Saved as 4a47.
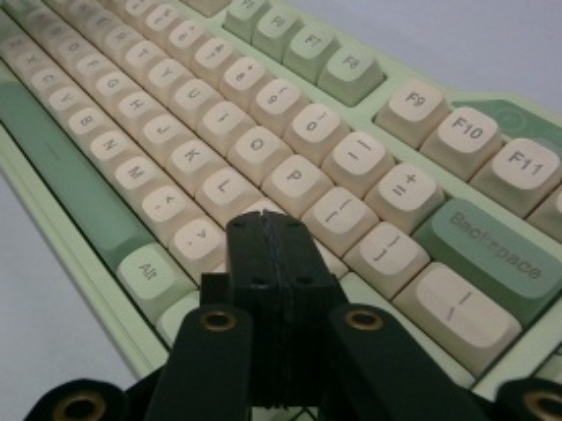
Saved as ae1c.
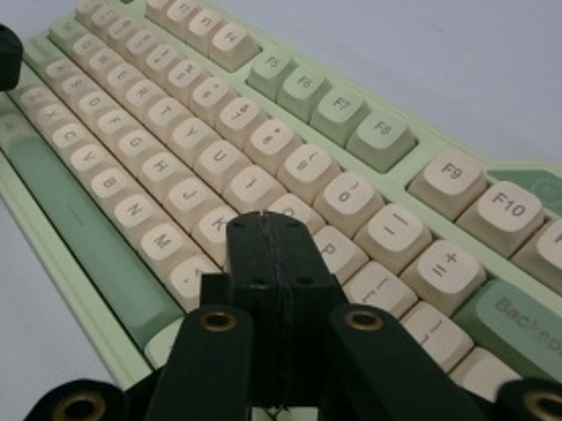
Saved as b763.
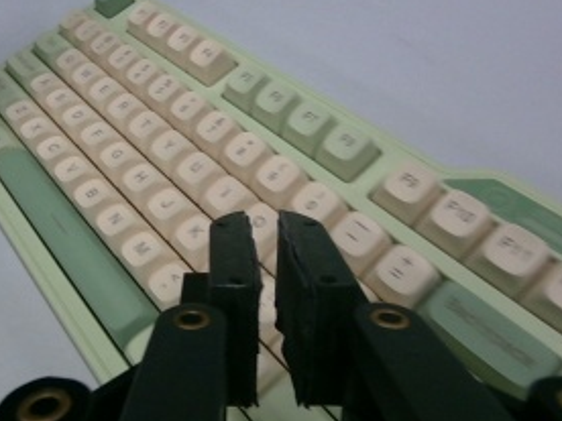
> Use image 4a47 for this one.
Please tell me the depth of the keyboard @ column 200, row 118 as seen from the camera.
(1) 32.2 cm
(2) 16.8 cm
2
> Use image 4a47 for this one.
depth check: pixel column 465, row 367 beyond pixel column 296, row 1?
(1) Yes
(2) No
2
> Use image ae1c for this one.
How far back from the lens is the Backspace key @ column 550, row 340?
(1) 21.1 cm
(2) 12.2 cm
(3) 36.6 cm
2
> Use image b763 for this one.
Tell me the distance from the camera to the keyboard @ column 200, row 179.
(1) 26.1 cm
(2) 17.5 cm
2
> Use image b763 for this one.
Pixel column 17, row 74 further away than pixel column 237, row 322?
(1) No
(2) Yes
2
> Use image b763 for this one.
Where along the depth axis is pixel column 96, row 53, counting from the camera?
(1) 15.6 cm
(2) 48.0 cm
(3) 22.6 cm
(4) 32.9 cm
3
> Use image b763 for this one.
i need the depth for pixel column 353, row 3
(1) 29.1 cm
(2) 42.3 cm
1
